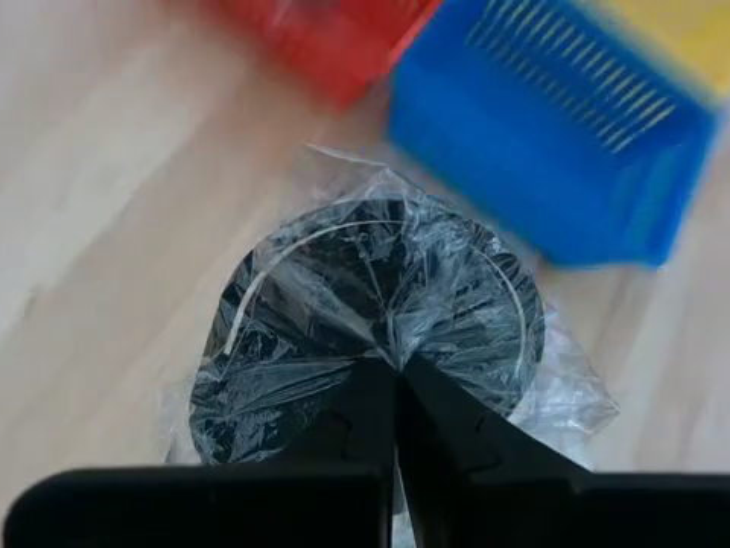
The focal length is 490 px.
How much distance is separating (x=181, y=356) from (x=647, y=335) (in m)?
0.252

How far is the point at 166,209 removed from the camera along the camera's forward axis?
0.732ft

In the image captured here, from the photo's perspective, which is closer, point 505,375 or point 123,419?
point 505,375

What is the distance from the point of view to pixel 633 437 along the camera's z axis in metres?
0.264

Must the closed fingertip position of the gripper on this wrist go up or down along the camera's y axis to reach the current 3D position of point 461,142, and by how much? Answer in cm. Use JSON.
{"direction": "up", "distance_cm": 7.8}

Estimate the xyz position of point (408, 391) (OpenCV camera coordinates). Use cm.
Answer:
(0.7, 2.0, 8.6)

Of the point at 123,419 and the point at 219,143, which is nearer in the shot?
the point at 123,419

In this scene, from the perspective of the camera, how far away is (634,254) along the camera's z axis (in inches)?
8.84

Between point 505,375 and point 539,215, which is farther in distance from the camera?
point 539,215

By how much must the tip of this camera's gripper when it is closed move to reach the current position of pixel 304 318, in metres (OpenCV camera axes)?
(-0.019, -0.010, 0.000)

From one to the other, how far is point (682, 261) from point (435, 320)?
270 millimetres

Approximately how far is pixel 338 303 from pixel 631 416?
22.8 centimetres

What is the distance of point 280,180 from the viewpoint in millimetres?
244

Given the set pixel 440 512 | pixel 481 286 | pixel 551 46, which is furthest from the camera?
pixel 551 46

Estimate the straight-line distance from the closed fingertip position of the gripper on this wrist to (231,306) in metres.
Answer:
0.038

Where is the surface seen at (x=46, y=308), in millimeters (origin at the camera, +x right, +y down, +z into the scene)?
(-132, 14, 197)

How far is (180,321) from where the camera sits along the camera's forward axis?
0.693ft

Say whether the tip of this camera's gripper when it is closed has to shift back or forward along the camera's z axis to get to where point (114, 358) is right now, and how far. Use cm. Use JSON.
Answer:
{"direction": "forward", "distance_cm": 9.0}

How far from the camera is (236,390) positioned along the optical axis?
4.36 inches

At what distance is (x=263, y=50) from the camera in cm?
24.4

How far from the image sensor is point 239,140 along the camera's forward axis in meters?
0.243

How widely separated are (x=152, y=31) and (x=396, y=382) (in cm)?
24.0

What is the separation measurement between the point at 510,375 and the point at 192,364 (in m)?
0.144

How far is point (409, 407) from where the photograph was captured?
0.279 feet

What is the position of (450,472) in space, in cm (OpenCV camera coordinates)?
(1.1, 2.6, 6.4)

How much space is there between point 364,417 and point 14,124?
8.96 inches

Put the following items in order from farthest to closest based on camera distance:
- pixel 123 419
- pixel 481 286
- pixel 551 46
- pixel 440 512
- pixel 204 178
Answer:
pixel 551 46, pixel 204 178, pixel 123 419, pixel 481 286, pixel 440 512
